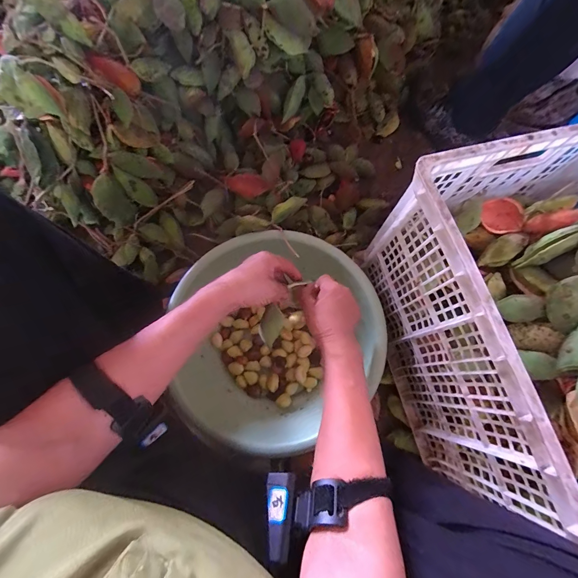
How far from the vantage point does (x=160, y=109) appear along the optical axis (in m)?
0.610

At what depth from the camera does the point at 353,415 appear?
32.0 cm

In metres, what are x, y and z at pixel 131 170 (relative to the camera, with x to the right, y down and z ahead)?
(-0.306, -0.230, 0.591)

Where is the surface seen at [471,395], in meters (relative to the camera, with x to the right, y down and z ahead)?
(0.233, 0.136, 0.389)

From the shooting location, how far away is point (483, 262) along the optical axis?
1.554 ft

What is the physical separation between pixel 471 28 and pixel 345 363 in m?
1.065

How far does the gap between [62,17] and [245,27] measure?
0.911ft

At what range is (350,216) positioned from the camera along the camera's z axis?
0.661 meters

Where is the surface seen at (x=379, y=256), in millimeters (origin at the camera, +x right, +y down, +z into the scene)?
(160, -57, 538)

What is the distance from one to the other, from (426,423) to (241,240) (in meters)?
0.459

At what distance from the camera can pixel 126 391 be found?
0.285 metres

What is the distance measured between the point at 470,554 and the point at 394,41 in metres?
0.795

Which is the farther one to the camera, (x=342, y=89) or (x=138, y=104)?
(x=342, y=89)

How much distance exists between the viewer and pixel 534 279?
45.4 centimetres

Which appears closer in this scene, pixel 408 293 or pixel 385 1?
pixel 408 293

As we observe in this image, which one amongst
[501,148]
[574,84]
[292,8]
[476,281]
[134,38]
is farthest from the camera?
[574,84]

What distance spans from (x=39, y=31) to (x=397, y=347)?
31.07 inches

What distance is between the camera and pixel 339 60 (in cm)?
61.5

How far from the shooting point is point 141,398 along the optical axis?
29.2cm

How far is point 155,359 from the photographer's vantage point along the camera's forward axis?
0.994 feet

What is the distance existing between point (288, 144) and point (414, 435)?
644mm

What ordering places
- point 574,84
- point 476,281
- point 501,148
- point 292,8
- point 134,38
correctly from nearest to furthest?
point 476,281, point 501,148, point 292,8, point 134,38, point 574,84

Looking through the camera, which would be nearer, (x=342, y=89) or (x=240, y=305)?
(x=240, y=305)
